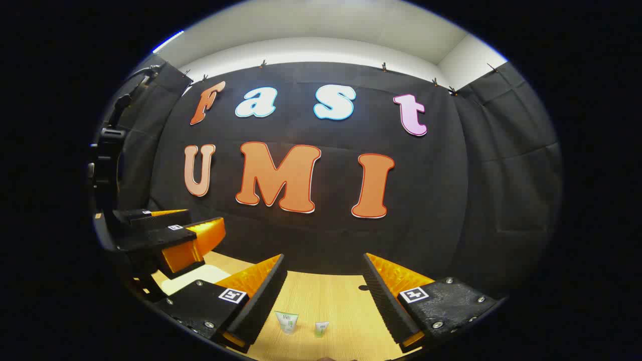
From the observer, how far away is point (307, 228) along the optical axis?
25.82 inches

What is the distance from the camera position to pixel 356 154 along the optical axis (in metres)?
0.62

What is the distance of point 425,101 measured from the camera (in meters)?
0.59

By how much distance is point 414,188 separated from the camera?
2.057ft

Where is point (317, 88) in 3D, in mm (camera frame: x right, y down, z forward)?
(-4, -565, 616)

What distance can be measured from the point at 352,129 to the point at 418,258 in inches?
29.40

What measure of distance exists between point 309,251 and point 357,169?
0.43 meters

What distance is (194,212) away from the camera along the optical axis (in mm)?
671

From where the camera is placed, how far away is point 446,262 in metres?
0.63

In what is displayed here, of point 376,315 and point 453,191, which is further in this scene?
point 453,191

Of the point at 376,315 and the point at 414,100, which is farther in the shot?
the point at 414,100

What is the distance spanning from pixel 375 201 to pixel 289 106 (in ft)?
1.94

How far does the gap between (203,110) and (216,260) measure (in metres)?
0.93

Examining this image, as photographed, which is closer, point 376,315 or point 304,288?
point 376,315

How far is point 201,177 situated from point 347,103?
78.1cm

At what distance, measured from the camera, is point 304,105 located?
624mm

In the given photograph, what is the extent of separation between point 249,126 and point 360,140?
1.630 ft

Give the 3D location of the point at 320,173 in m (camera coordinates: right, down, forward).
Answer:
(0.009, -0.102, 0.634)

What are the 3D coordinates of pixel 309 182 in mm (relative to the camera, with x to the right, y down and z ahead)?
(-32, -62, 635)

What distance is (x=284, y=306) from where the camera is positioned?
0.44 metres

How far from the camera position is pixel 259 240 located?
0.67 meters
